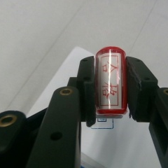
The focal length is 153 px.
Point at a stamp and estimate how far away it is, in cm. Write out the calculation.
Position in the image: (111, 82)
Edge pixels: (110, 46), (112, 115)
Span in pixels = √((112 − 110)² + (115 − 46)²) = 69 px
Actual span ≈ 4.9 cm
Distance = focal length × actual span / span in pixels = 153 × 4.9 / 69 = 10.9 cm
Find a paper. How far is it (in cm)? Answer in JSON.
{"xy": [70, 66], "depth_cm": 18.3}
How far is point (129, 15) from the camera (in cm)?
21.2
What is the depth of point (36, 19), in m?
0.208
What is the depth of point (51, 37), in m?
0.198
